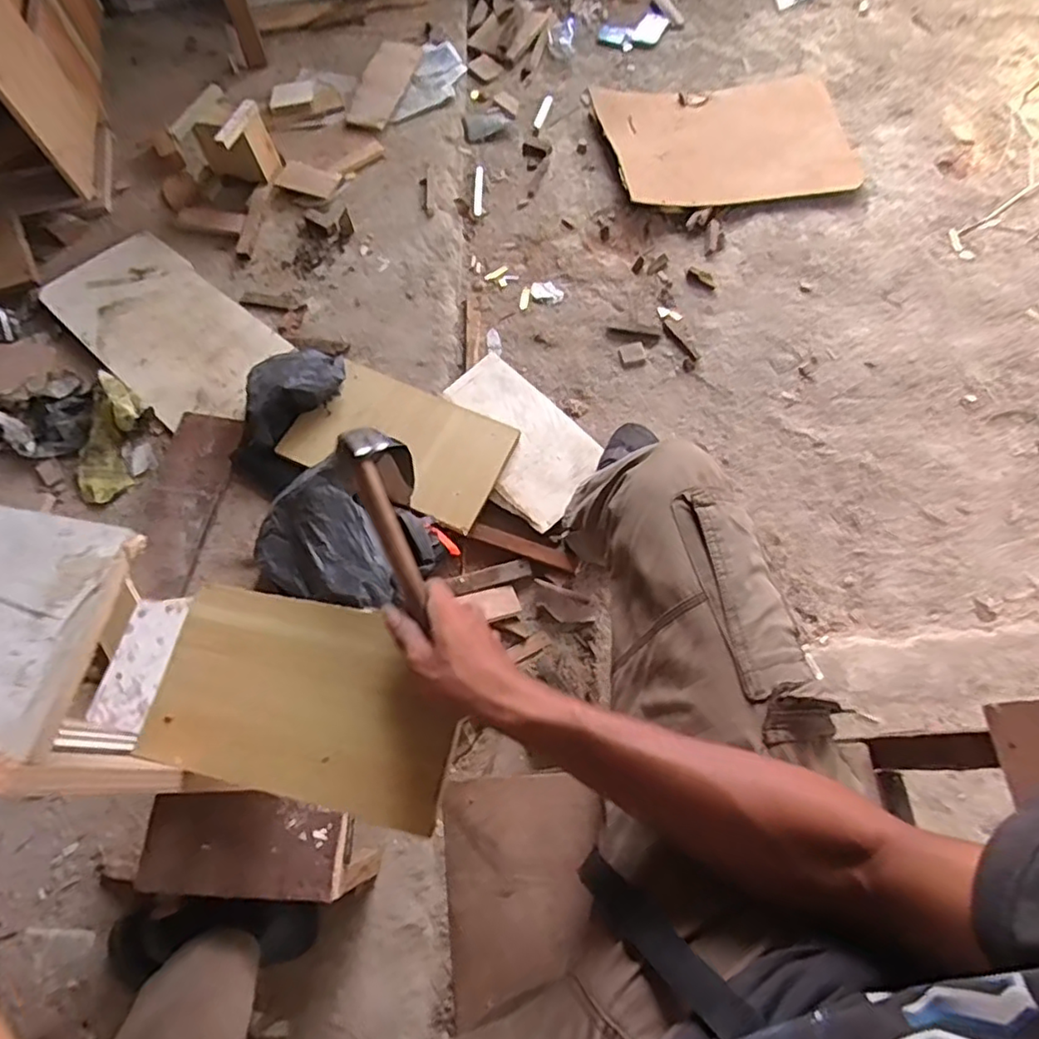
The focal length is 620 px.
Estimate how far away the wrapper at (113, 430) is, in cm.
113.1
